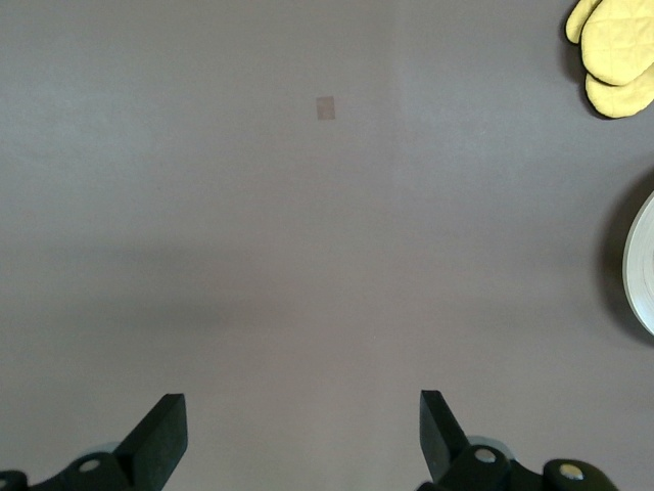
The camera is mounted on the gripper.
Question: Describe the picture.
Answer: Two black gripper fingers reach in from the bottom over a mostly bare gray surface, with a yellow quilted mitt at the top right and part of a round white object at the right edge.

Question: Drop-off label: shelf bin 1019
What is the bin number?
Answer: The bin number is 1019.

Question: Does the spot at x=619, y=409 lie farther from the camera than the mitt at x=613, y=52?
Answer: yes

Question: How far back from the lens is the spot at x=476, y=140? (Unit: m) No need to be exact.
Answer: 0.54 m

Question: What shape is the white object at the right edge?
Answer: It looks round, though it is partly cut off by the frame.

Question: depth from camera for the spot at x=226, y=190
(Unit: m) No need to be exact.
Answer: 0.54 m

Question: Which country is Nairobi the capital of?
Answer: Nairobi is the capital of Kenya.

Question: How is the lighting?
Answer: Dim and soft, with shadows

